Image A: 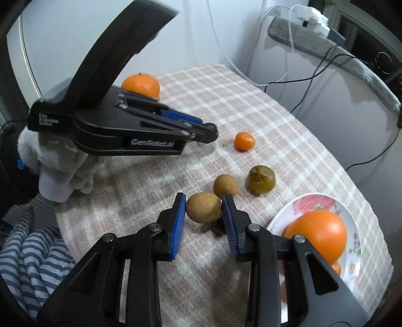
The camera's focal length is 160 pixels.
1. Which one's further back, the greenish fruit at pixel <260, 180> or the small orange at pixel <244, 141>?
small orange
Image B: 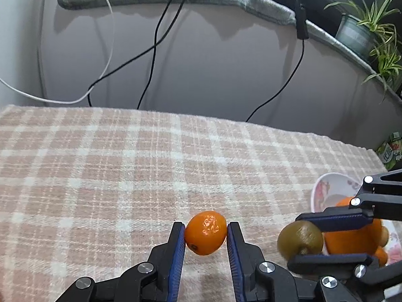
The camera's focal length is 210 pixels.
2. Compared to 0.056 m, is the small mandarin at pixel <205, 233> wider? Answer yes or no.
No.
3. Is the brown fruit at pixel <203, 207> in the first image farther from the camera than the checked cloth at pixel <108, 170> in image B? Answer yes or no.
No.
